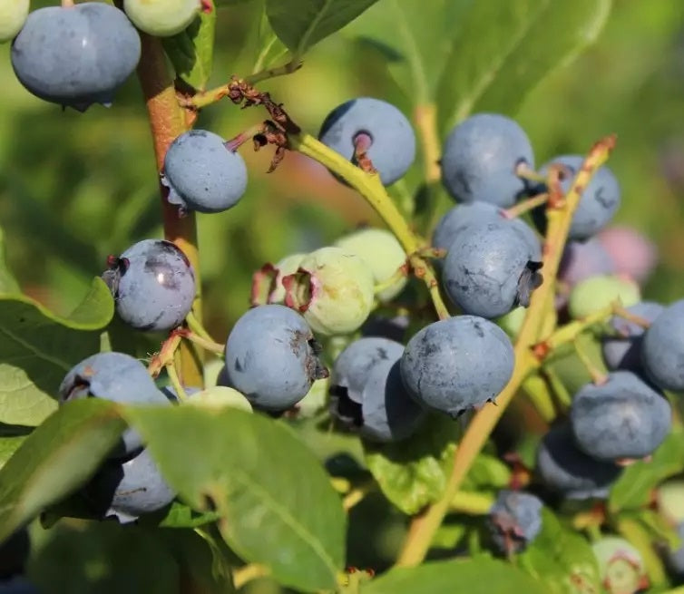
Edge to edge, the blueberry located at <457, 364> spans 15 millimetres.
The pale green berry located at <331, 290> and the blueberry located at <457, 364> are 24 millimetres apart.
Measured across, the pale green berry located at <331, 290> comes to 12 millimetres.
